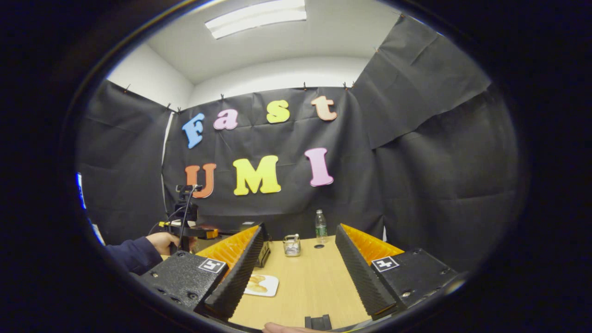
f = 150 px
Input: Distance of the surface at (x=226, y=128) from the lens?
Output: 1138 mm
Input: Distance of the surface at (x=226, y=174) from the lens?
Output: 1039 mm
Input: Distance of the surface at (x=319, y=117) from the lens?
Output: 1156 mm
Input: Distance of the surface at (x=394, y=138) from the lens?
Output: 785 mm
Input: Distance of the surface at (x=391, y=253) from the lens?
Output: 77 mm
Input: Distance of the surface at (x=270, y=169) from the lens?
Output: 1068 mm
